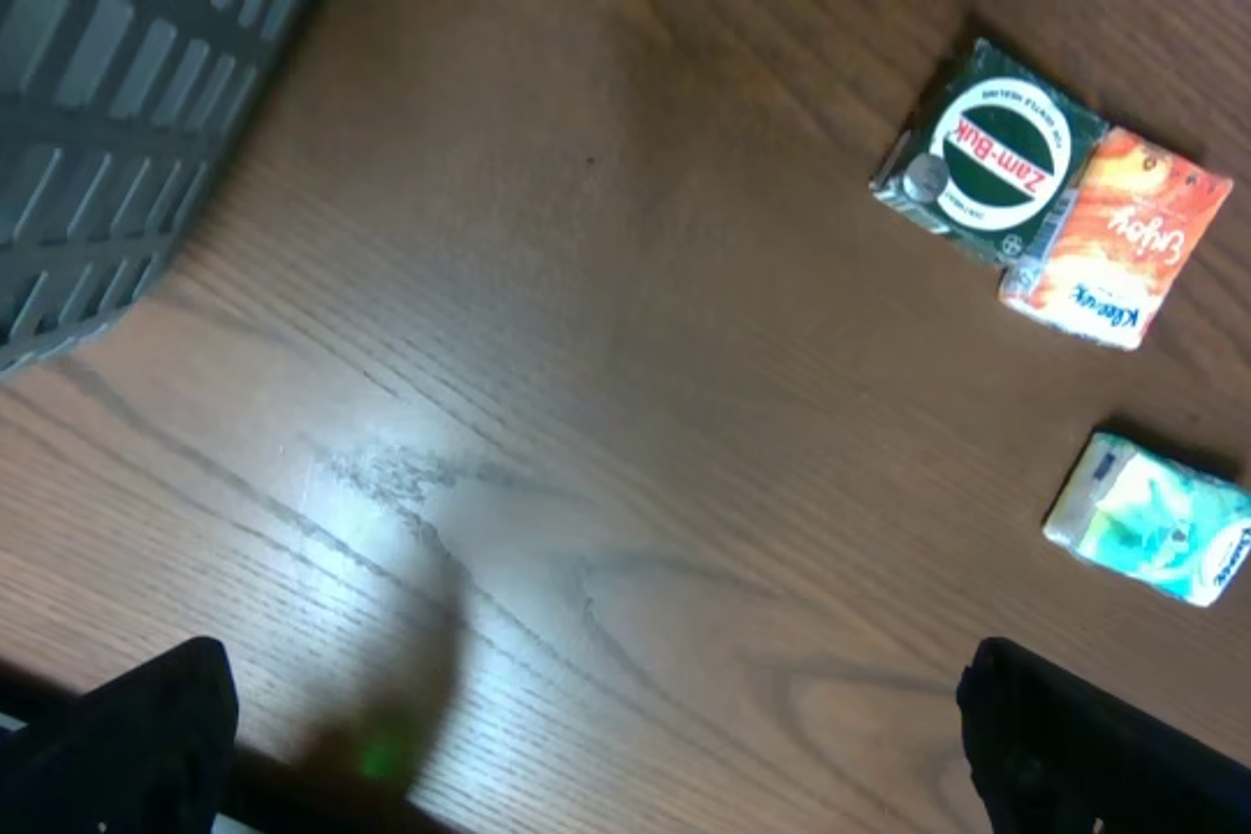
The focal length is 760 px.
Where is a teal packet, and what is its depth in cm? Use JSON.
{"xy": [1150, 520], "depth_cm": 31.8}
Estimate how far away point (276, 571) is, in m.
0.342
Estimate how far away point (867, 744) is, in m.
0.373
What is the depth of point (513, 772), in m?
0.371
